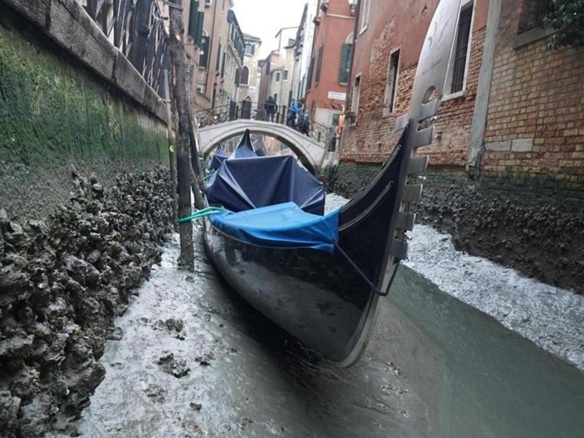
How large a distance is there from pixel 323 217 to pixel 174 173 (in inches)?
130

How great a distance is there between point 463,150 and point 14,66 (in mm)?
5760

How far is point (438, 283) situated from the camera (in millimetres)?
5467

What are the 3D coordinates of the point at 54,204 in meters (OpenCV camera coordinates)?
(-0.87, -0.05, 1.92)

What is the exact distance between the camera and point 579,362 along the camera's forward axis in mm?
3310

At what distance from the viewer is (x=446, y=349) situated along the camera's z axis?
3.97m

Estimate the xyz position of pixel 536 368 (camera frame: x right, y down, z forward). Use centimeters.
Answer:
(172, 105, 342)

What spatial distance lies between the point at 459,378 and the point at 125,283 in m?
2.30

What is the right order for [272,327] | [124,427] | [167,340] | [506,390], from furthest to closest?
[272,327] → [506,390] → [167,340] → [124,427]

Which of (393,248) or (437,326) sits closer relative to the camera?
(393,248)

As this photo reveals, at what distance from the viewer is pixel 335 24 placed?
21.0 metres

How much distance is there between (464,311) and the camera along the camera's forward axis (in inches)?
182

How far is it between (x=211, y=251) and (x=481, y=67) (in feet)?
13.2

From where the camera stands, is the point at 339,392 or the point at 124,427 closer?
the point at 124,427

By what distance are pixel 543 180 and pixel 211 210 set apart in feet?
10.3

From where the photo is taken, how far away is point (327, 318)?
3090mm

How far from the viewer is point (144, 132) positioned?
4.58m

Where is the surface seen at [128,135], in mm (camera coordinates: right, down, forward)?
(-1180, -608, 3750)

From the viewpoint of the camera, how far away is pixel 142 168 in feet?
14.1

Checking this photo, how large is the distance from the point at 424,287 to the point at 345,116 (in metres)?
8.62

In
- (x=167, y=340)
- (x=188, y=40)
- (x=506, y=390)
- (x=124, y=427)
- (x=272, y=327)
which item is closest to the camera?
(x=124, y=427)

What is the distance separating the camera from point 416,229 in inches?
287

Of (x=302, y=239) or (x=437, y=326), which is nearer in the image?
(x=302, y=239)
